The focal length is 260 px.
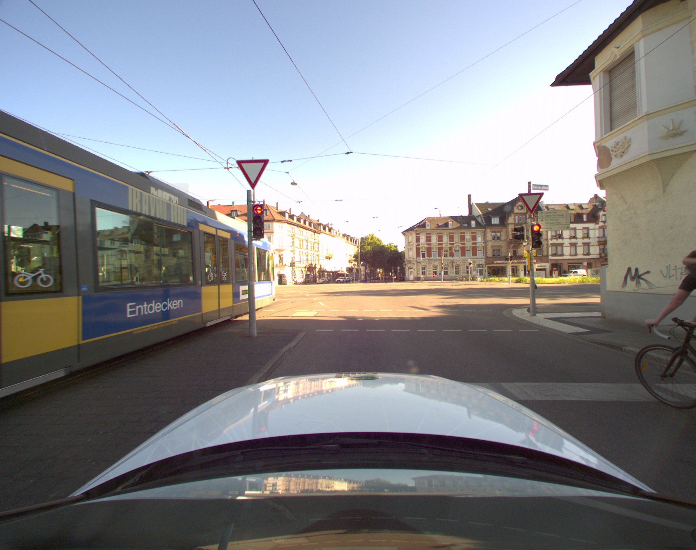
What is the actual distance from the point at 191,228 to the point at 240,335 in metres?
2.69

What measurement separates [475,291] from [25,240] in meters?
21.2

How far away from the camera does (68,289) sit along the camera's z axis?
3.25 meters

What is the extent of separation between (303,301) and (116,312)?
10.8m

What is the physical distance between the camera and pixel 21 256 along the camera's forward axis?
2.85m

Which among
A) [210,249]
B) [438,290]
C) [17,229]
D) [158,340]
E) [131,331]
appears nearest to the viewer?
[17,229]

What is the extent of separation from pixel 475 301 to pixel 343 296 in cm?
803

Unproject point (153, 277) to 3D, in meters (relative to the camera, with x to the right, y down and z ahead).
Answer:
(-5.73, 0.12, 7.48)

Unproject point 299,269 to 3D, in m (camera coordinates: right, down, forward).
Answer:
(-13.32, -0.95, 65.38)

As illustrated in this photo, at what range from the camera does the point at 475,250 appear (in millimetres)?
57317

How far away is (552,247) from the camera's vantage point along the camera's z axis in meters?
57.0

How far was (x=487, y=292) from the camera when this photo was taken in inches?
764

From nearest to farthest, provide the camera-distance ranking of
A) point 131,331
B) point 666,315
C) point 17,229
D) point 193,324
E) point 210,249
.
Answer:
point 666,315 → point 17,229 → point 131,331 → point 193,324 → point 210,249

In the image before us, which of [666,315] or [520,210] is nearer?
[666,315]

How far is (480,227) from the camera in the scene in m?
56.8

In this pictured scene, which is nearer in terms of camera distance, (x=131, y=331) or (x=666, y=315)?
(x=666, y=315)

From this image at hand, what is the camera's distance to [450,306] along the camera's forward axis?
12.0m

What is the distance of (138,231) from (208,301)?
9.59ft

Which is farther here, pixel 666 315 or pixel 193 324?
pixel 193 324

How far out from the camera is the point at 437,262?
5738cm

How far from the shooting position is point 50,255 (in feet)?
10.1

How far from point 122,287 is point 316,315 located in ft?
19.6

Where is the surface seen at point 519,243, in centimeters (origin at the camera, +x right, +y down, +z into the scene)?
(3605, -636, 5645)
